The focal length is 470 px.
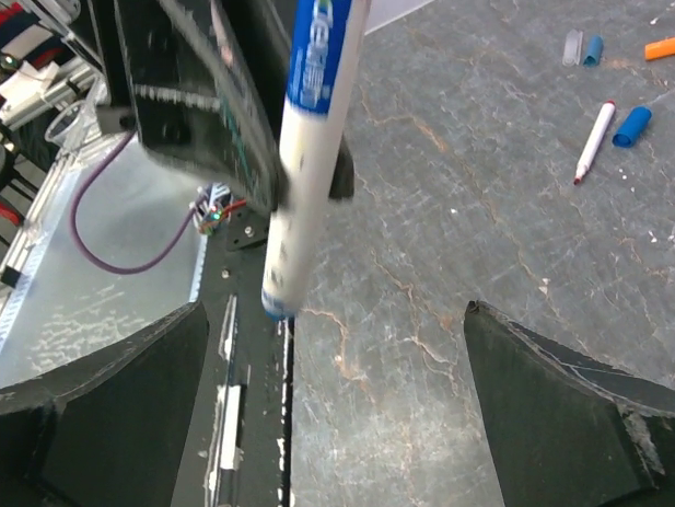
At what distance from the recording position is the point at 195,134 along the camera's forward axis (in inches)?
6.52

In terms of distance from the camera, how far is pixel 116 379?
0.088m

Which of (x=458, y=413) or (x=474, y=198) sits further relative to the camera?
(x=474, y=198)

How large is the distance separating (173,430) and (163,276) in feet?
1.546

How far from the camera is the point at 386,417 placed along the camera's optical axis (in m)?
0.337

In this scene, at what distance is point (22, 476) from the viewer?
6.3 cm

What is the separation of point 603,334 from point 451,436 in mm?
118

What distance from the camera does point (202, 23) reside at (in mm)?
128

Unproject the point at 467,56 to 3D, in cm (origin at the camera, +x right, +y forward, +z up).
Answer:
(14.5, 52.7, 22.0)

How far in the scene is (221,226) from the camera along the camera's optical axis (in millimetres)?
556

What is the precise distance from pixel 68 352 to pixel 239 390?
28.2 cm

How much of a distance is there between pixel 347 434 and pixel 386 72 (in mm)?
433

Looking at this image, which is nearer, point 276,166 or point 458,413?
point 276,166

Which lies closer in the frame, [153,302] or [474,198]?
[474,198]

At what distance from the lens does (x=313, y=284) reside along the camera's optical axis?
0.443 m

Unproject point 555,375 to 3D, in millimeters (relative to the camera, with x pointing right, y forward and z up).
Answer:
(40, 87, -23)

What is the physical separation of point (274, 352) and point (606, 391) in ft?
1.187

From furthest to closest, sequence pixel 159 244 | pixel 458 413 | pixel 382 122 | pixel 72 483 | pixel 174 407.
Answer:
1. pixel 159 244
2. pixel 382 122
3. pixel 458 413
4. pixel 174 407
5. pixel 72 483

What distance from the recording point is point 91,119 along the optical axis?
1006 mm

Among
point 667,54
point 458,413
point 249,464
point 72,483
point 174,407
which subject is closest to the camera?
point 72,483

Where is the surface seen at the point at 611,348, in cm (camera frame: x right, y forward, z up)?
(17.2, 29.4, -6.0)

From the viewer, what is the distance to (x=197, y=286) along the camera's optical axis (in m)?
0.517

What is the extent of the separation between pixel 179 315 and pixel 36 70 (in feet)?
4.761
